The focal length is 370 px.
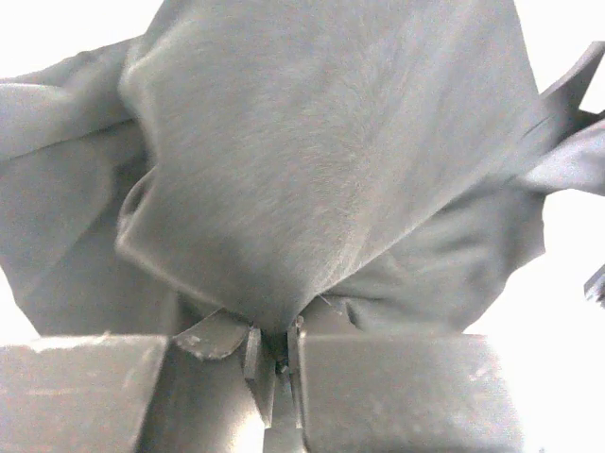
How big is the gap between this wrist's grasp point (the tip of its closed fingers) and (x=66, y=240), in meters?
0.13

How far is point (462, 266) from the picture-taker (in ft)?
0.94

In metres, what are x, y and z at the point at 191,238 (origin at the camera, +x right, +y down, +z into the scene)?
(-0.031, 0.002, 0.108)

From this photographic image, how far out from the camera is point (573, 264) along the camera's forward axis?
0.47 m

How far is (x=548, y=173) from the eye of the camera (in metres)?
0.26

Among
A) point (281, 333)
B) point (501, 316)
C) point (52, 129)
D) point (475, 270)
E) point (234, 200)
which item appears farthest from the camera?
point (501, 316)

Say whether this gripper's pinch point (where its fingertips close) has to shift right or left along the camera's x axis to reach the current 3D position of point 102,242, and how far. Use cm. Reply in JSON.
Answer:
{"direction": "left", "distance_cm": 10.3}

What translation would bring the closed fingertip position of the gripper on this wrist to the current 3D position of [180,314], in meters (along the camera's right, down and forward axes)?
(-0.062, 0.031, 0.062)

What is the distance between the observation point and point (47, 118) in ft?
0.59

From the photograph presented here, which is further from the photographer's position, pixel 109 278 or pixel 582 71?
pixel 582 71

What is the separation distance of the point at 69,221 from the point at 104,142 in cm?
4.6

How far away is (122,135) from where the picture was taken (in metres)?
0.20

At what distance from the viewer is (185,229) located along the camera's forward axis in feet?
0.36

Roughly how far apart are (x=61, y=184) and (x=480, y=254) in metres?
0.29

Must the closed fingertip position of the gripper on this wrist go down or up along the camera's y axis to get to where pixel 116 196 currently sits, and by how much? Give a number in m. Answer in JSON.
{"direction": "up", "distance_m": 0.036}

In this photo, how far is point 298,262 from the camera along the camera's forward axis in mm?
109

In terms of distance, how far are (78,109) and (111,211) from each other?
0.06m

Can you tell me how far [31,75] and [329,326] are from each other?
0.19 metres

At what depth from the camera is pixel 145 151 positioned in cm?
20.4

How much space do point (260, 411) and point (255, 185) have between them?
0.214ft

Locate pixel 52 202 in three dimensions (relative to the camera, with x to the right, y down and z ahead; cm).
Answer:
(-12.7, -1.5, 19.0)

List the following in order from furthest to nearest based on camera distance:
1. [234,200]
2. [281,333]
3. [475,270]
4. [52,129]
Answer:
[475,270], [52,129], [234,200], [281,333]

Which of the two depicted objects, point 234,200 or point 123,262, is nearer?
point 234,200

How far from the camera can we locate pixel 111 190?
7.90 inches

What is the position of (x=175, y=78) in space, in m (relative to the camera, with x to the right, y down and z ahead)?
(-0.037, -0.047, 0.111)

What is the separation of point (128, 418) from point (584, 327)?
0.65 meters
